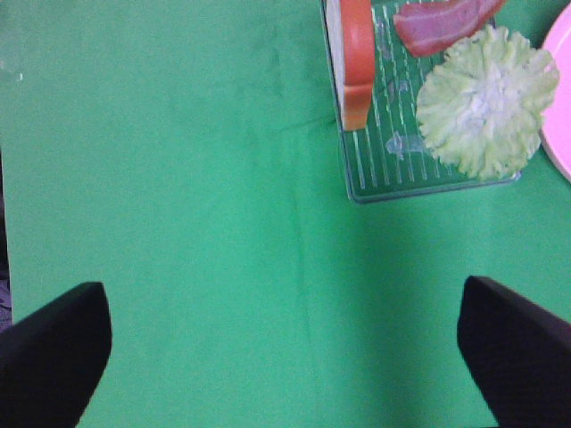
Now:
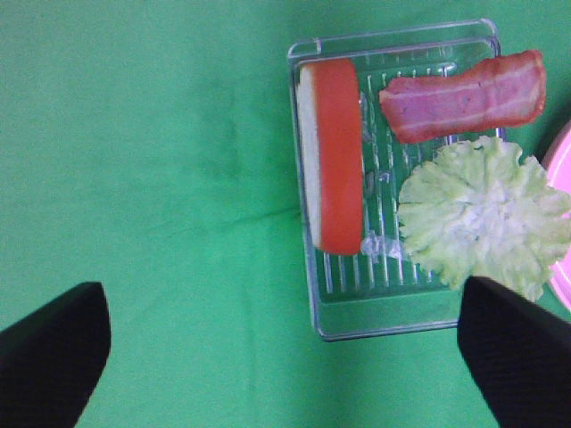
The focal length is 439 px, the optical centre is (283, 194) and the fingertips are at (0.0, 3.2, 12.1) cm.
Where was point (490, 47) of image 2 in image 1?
out of view
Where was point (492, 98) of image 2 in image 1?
out of view
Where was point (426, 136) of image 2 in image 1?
[434, 49]
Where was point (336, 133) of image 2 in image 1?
out of view
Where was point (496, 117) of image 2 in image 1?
[486, 10]
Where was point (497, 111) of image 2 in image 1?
[485, 7]
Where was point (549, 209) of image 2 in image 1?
[535, 68]
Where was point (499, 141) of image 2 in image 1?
[490, 29]
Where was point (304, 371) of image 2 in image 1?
[344, 253]
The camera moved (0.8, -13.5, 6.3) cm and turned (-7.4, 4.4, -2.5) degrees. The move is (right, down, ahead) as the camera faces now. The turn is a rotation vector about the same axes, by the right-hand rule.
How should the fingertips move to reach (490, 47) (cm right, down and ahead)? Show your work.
Same point in image 1: out of view, so can't triangulate
Depth ~ 28.6 cm
Right of the camera ~ 13.3 cm
Down from the camera ~ -9.5 cm
Offset = (right, down, depth) - fingertips = (13.3, -9.5, 28.6) - (0.0, 3.2, 12.1) = (13.3, -12.7, 16.5) cm
Between the fingers? no
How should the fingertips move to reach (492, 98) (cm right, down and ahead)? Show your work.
Same point in image 1: out of view, so can't triangulate
Depth ~ 28.9 cm
Right of the camera ~ 13.6 cm
Down from the camera ~ -6.3 cm
Offset = (right, down, depth) - fingertips = (13.6, -6.3, 28.9) - (0.0, 3.2, 12.1) = (13.6, -9.5, 16.8) cm
Between the fingers? no
